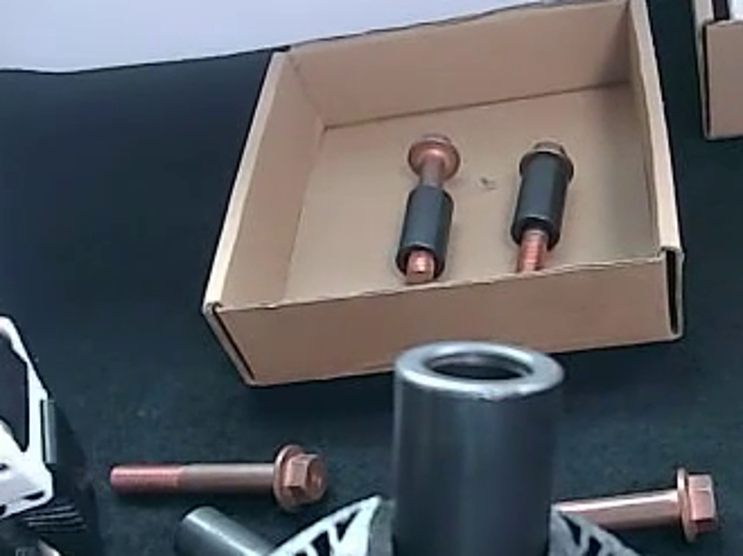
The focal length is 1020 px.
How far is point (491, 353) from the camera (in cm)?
13.1
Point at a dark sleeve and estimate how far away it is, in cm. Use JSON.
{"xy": [479, 511], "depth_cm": 11.9}
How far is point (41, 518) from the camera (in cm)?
28.7
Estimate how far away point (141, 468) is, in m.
0.338
